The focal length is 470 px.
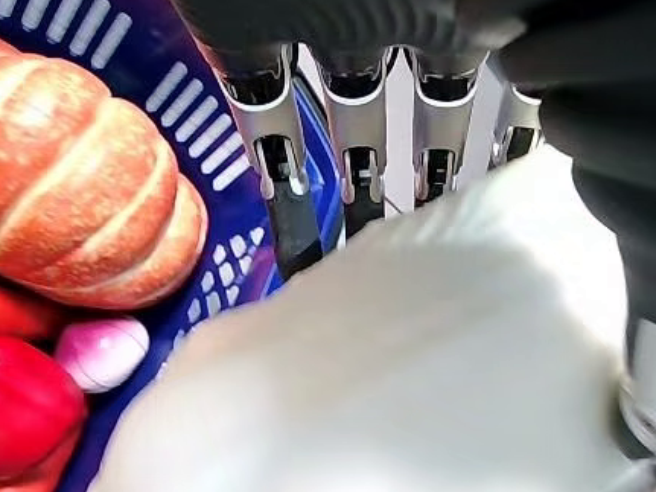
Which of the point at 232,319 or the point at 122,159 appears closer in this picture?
the point at 232,319

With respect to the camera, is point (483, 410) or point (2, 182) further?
point (2, 182)

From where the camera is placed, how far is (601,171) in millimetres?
58

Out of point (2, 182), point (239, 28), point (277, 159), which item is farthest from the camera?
point (2, 182)

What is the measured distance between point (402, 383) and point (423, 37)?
0.238 ft

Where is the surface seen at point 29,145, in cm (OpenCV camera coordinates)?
(-16.4, -5.4, 30.3)

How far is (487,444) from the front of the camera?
9.8 cm

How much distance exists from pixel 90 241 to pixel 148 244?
0.034 m

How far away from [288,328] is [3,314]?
0.956 ft

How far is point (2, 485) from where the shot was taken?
1.069 feet

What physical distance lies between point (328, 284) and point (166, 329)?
287mm

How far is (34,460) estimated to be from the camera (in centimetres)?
32.4

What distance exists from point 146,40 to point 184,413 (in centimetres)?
34.6

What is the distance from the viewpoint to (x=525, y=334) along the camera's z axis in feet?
0.353

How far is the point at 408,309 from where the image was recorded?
0.121m

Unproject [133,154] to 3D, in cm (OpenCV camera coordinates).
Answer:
(-12.2, -5.6, 33.7)

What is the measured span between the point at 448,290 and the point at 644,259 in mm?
61

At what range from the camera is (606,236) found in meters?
0.109

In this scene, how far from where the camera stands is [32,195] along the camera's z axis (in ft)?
1.016

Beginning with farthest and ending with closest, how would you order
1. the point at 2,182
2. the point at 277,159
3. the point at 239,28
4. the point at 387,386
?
the point at 2,182 > the point at 277,159 > the point at 387,386 > the point at 239,28

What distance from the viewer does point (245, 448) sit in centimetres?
11.1

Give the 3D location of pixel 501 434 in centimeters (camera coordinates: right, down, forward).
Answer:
(3.9, 4.2, 9.8)

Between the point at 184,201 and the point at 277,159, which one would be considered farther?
the point at 184,201
